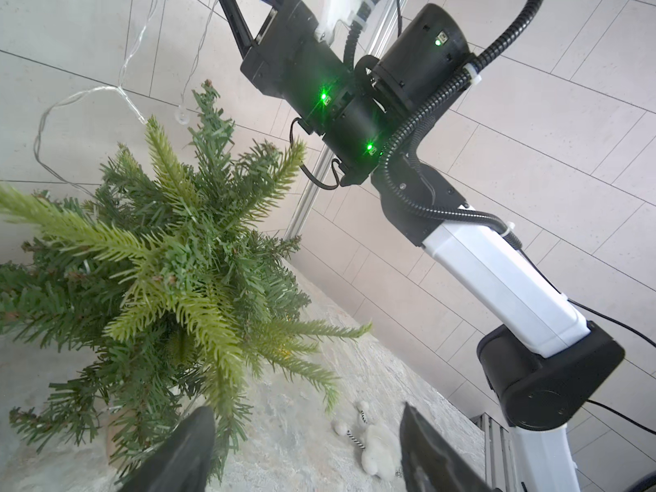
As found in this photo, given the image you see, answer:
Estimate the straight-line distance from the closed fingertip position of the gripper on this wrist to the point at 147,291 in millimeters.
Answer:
96

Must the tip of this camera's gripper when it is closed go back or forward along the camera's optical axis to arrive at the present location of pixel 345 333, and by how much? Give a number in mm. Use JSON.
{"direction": "forward", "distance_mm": 112}

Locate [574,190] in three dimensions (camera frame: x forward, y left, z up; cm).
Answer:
(62.4, -51.4, 10.7)

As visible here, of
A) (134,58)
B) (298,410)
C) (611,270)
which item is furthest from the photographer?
(611,270)

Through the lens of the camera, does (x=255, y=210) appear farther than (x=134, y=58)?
No

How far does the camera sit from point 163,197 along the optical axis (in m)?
0.184

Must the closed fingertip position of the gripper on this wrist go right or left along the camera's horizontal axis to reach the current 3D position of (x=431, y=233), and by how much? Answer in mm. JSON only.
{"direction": "right", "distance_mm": 111}

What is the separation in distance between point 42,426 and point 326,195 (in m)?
0.769

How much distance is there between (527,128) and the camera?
646 mm

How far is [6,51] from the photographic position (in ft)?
0.864

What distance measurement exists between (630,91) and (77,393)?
919mm

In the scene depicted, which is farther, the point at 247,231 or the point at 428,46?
the point at 428,46

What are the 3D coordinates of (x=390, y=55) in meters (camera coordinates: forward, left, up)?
(0.256, -0.054, 0.158)

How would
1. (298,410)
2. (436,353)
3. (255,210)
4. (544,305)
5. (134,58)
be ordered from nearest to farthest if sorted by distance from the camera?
(255,210)
(544,305)
(134,58)
(298,410)
(436,353)

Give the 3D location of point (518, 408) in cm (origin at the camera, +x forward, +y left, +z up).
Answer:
(29.5, -19.6, -15.9)

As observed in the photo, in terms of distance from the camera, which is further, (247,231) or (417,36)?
(417,36)

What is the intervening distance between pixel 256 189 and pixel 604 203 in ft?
2.458

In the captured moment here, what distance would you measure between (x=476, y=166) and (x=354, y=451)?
636mm

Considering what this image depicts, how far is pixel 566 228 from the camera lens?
63.9 cm

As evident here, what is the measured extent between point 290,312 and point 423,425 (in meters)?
0.169

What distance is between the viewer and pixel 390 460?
0.454m

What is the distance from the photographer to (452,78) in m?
0.252

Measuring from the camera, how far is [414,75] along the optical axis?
0.250 meters

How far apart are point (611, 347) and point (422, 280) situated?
1.691 feet

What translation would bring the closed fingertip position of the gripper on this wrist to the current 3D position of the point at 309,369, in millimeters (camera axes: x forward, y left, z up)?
(85, 6, -23)

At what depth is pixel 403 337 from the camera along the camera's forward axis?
0.825m

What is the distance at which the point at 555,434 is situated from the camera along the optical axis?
30.8 centimetres
